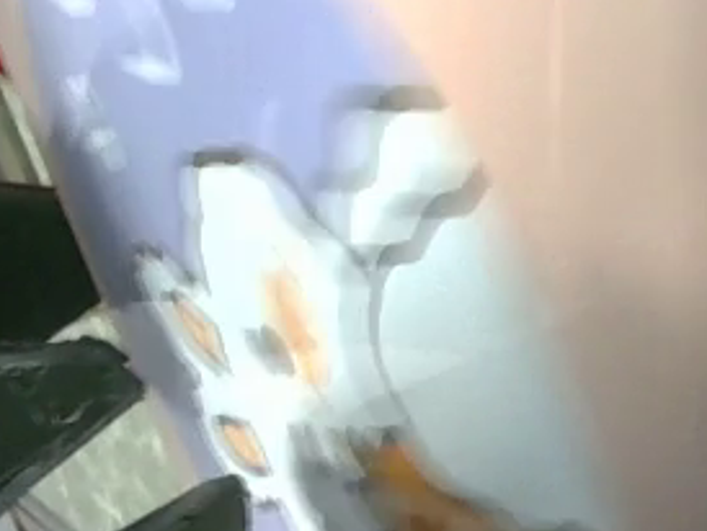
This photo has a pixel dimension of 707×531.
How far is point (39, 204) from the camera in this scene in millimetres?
229

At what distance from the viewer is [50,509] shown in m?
0.68

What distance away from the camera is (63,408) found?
0.608 feet

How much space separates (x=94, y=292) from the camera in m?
0.24

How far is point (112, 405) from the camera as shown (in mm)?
187

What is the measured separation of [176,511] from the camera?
12.9 centimetres
